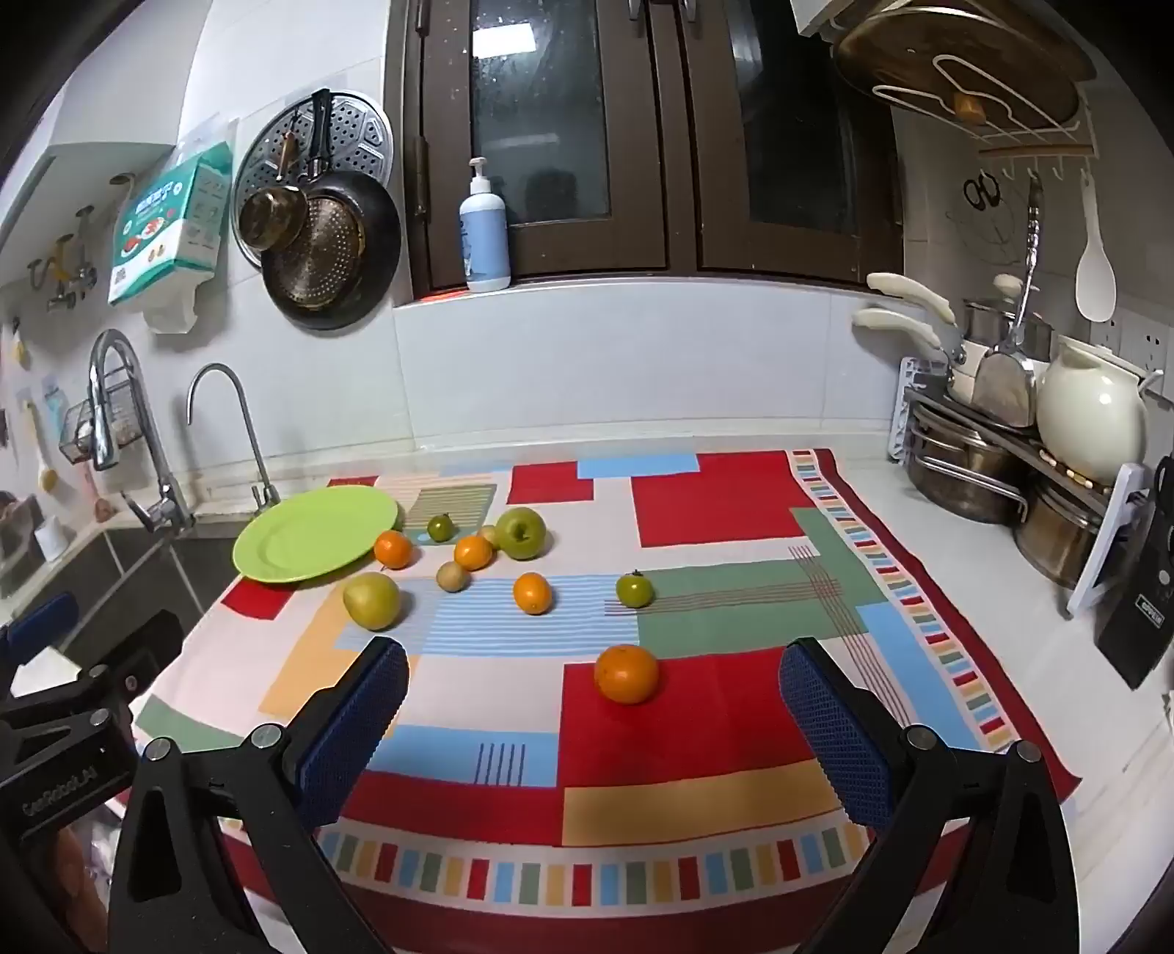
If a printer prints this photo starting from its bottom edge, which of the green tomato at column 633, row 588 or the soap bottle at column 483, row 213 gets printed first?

the green tomato

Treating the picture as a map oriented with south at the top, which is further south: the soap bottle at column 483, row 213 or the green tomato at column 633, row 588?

the soap bottle

